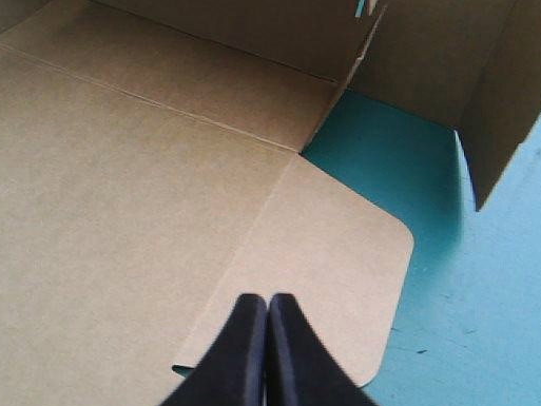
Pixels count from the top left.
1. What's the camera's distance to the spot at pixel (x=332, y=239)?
323 millimeters
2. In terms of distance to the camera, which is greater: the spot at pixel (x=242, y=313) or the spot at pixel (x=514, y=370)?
The spot at pixel (x=514, y=370)
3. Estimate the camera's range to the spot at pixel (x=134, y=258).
295 millimeters
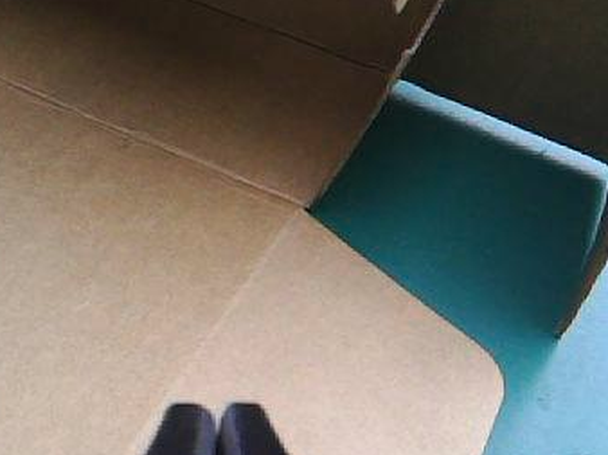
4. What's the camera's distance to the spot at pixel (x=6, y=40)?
398 millimeters
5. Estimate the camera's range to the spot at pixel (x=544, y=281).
351 millimeters
